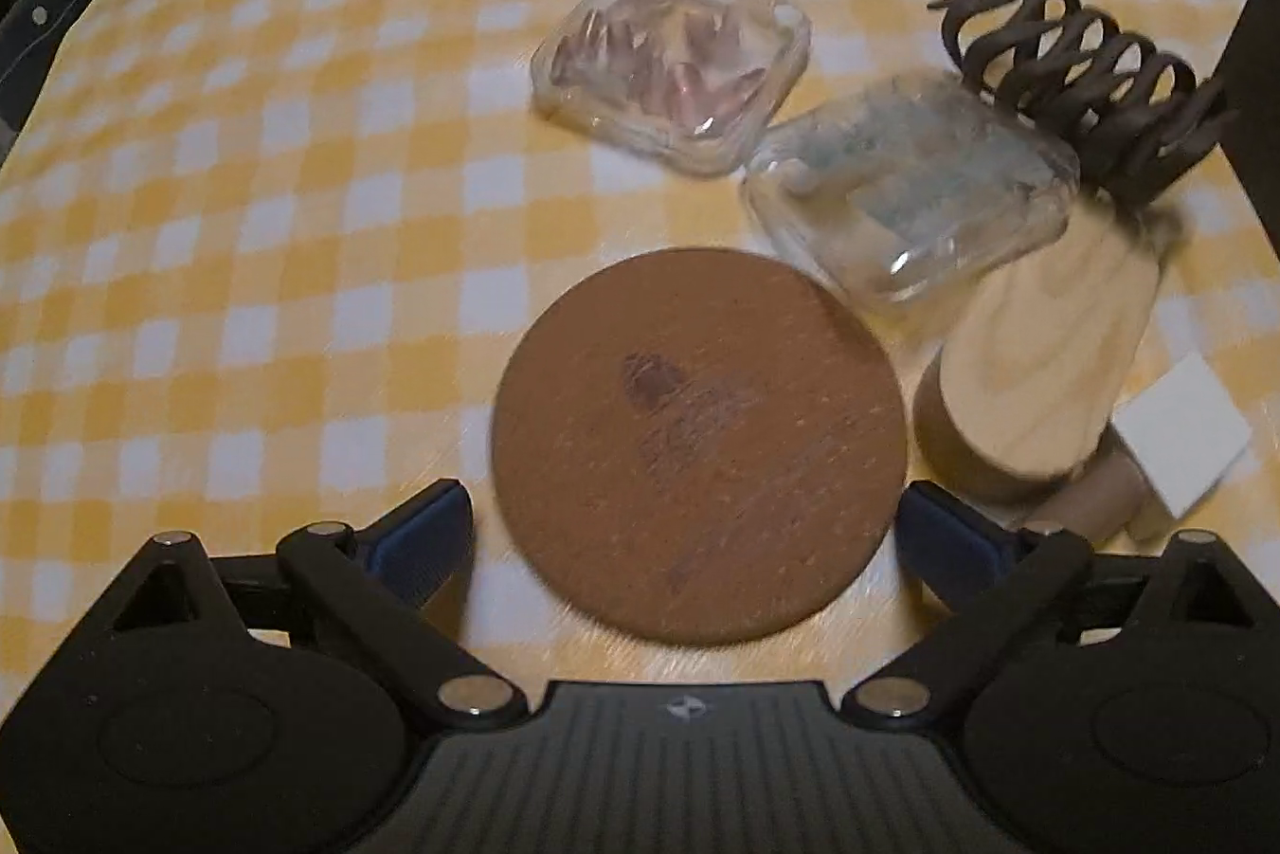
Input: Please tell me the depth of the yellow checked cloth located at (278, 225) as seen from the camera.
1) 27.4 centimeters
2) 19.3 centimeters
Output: 2
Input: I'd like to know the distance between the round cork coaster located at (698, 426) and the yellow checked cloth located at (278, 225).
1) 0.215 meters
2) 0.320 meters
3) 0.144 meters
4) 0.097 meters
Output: 3
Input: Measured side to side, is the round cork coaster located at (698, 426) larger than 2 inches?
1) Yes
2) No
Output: 1
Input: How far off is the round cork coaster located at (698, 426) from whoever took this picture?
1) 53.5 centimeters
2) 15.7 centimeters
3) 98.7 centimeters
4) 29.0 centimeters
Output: 2
